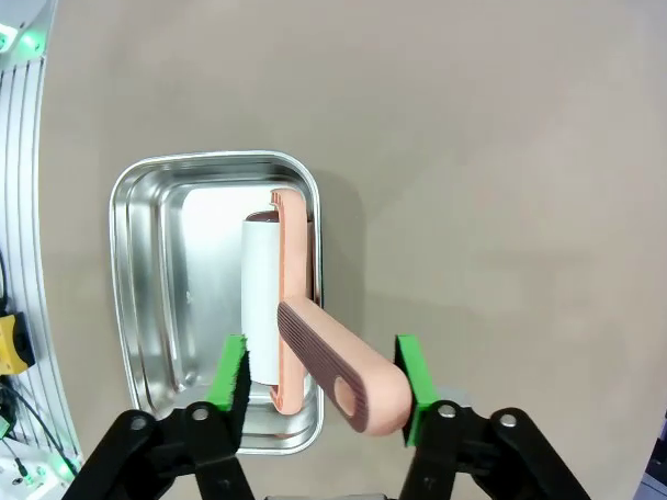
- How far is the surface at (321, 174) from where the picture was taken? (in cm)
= 26.4
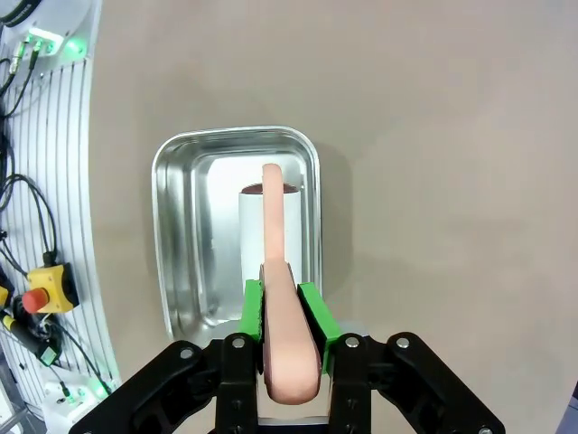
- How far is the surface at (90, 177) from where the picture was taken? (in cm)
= 30.3
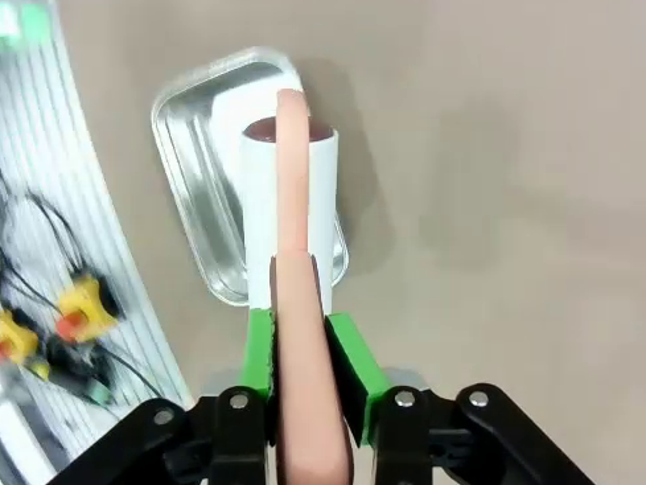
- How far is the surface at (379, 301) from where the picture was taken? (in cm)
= 42.2
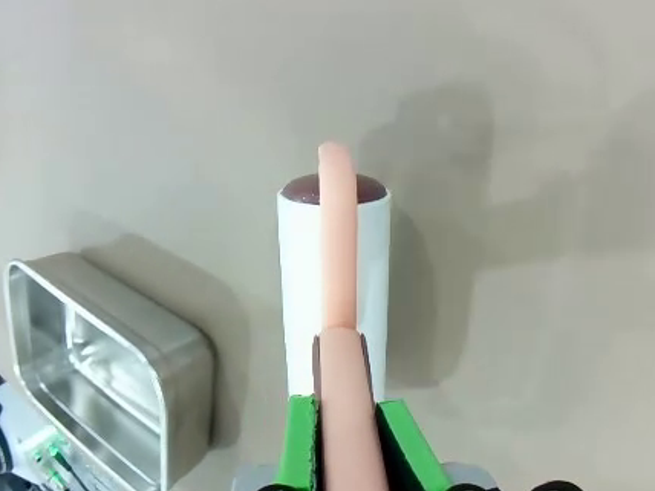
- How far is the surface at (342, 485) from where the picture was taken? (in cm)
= 11.4
